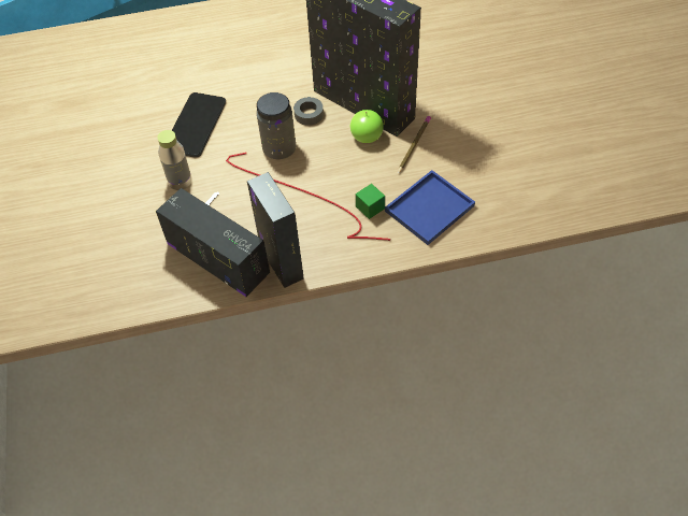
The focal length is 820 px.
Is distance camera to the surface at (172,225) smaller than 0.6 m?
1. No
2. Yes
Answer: 1
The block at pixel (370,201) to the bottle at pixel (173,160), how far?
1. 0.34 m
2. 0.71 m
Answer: 1
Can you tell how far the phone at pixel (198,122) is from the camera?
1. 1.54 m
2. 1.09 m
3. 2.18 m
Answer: 1
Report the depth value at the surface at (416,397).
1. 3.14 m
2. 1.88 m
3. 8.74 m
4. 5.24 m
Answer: 2
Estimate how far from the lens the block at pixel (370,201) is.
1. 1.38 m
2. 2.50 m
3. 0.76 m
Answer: 1
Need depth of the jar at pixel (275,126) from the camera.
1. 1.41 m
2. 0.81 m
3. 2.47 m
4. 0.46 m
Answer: 1
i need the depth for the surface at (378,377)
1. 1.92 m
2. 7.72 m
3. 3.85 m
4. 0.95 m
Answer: 1
